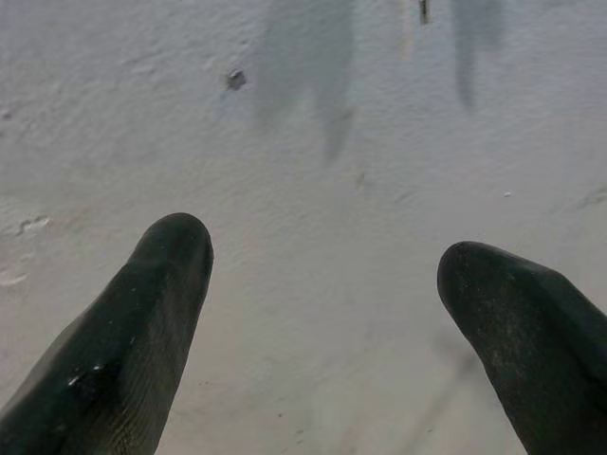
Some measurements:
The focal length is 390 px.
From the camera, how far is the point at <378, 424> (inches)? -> About 13.3 in.
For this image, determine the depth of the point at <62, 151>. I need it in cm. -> Estimated at 13.9 cm.
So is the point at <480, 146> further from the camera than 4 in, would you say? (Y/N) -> Y.
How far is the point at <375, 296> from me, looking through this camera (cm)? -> It's 24.1 cm away.
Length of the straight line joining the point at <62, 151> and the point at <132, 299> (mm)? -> ~102 mm
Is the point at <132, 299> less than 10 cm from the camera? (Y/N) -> Y.
